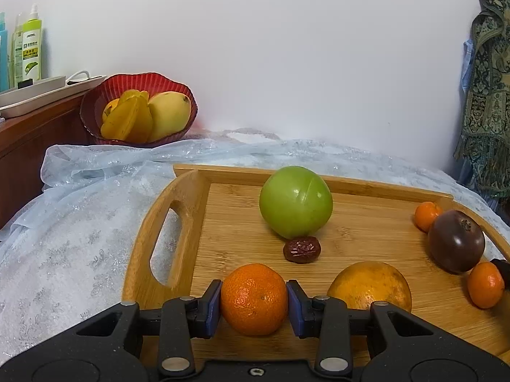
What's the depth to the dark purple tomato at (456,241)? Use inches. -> The camera is 7.8 in from the dark purple tomato at (456,241).
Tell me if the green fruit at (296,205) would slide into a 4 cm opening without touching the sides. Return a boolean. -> false
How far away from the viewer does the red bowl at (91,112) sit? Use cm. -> The camera is 38.9 cm from the red bowl at (91,112).
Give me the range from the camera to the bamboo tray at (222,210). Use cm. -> It's 25.9 cm away.
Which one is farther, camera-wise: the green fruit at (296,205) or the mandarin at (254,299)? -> The green fruit.
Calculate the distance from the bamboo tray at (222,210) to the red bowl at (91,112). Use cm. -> My estimate is 34.3 cm.
